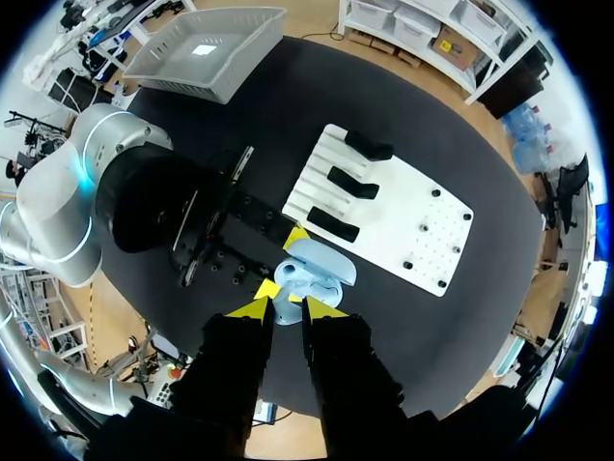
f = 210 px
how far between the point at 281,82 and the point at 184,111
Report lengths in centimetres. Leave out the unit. 19
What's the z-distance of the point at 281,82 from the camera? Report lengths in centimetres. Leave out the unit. 29
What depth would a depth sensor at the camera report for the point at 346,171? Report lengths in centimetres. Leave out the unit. 28
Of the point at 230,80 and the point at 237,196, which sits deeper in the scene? point at 230,80
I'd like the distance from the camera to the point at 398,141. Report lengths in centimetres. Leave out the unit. 28
